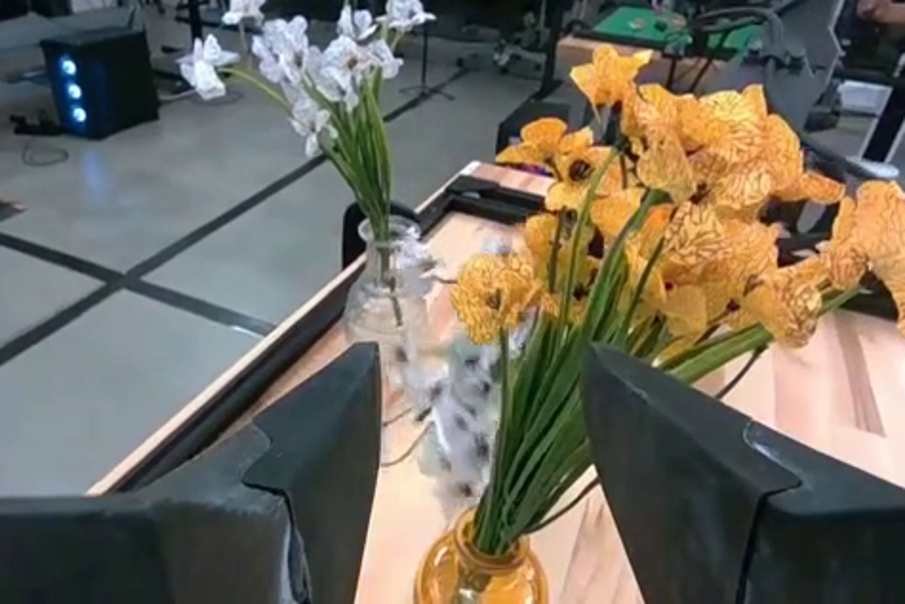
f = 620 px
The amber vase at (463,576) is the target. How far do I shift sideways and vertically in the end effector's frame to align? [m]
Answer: right: 0.007 / down: 0.168
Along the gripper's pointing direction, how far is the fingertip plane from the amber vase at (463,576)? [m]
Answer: 0.114
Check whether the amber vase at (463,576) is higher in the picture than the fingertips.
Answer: no
